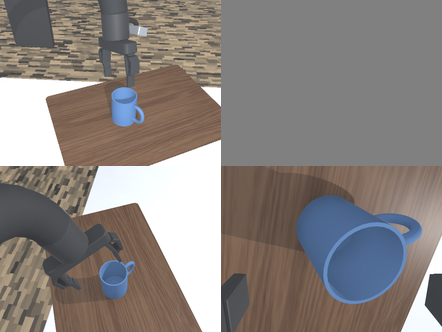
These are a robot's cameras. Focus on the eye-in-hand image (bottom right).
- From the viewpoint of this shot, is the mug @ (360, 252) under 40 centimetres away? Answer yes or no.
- yes
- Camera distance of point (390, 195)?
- The distance between the lens and point (390, 195) is 24.8 centimetres.
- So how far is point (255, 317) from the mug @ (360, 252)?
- Taking depth into account, point (255, 317) and the mug @ (360, 252) are 14.5 centimetres apart.
